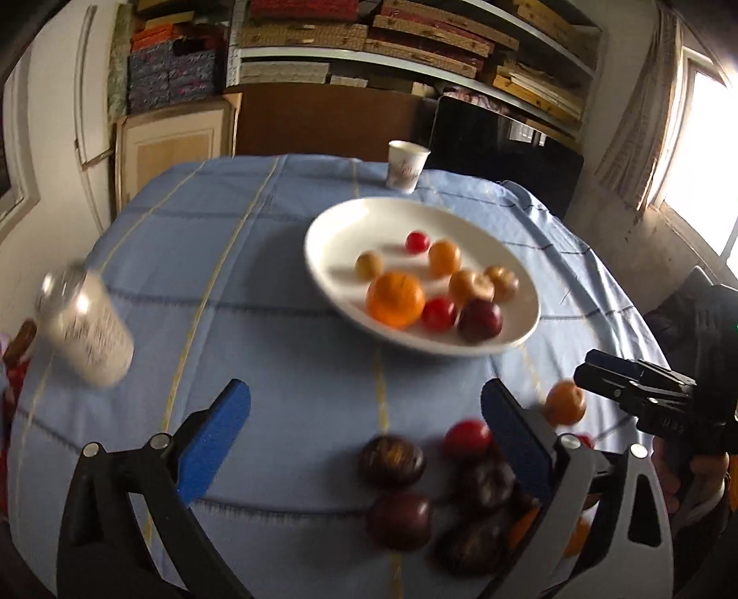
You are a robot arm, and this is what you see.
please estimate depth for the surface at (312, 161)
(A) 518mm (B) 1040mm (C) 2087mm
A

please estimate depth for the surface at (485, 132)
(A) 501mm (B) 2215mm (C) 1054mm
C

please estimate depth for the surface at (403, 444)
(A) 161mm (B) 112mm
A

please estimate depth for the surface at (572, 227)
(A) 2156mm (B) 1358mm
B

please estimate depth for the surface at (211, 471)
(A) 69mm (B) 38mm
A

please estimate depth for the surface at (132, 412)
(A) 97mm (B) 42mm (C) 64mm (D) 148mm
D

